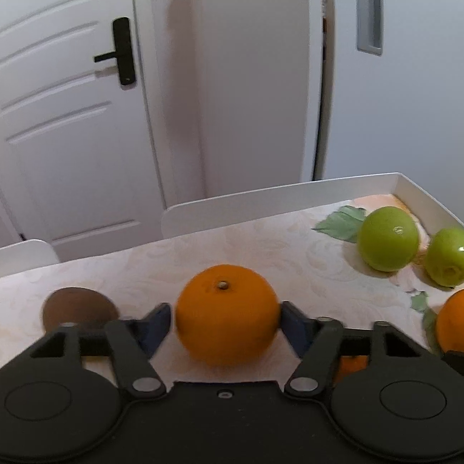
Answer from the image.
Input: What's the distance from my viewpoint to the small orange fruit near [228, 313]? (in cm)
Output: 12.3
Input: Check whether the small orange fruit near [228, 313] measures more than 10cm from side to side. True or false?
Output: False
